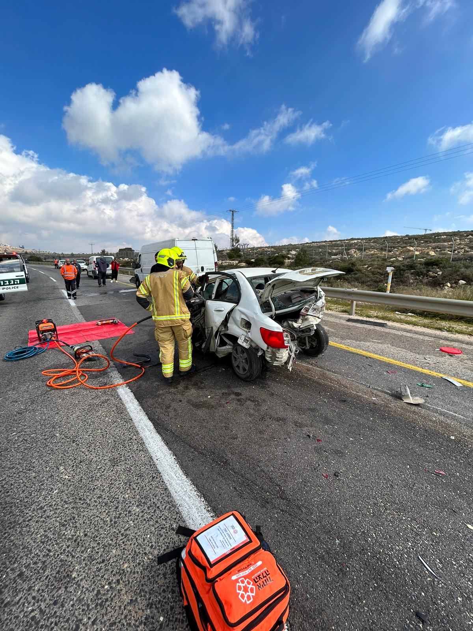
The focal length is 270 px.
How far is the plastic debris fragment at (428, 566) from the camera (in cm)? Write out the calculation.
Edge pixels: (417, 555), (438, 578)
True span ~ 18.0 cm
Span in the image = sqrt((438 - 417)**2 + (578 - 555)**2) = 31 px
Depth = focal length * true span / span in the image = 270 * 18.0 / 31 = 156.8 cm
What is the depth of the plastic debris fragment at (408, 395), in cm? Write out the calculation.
Edge pixels: (401, 385), (423, 403)
True span ~ 35.3 cm
Span in the image = sqrt((423 - 401)**2 + (403 - 385)**2) = 28 px
Depth = focal length * true span / span in the image = 270 * 35.3 / 28 = 340.4 cm
